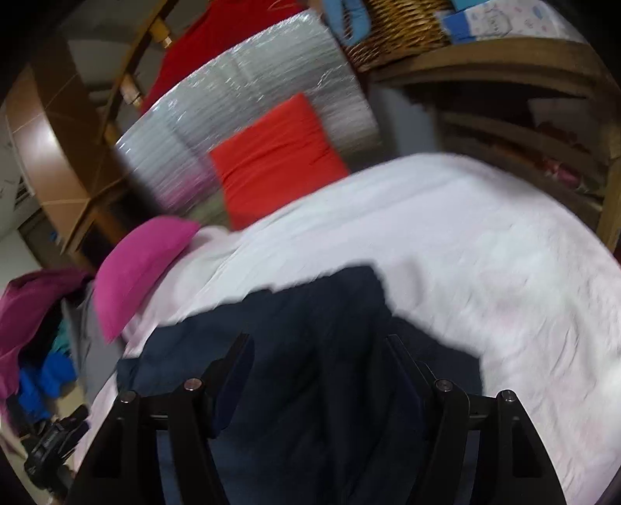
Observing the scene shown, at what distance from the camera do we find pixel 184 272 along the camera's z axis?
0.54 meters

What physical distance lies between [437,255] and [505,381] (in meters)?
0.17

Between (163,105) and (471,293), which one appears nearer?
(471,293)

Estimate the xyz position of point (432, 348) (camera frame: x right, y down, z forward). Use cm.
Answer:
(9.1, 5.7, 16.3)

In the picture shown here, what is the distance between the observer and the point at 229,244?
591 millimetres

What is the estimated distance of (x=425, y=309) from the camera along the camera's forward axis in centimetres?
22.5

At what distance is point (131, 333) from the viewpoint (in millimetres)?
561

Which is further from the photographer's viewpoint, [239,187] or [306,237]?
[239,187]

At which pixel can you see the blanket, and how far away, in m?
[484,253], 0.231 m

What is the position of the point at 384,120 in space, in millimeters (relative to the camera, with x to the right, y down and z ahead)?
(260, -568, 728)

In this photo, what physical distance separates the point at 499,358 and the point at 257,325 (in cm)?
22.2

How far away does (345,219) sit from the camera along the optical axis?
1.378 feet

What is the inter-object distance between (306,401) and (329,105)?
2.793 ft

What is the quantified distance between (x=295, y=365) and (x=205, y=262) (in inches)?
18.41

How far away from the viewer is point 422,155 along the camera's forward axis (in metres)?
0.49

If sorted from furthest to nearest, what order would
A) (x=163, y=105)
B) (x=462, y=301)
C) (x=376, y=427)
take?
(x=163, y=105) > (x=462, y=301) > (x=376, y=427)

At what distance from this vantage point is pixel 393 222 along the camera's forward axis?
1.138 ft

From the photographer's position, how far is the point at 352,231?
1.250ft
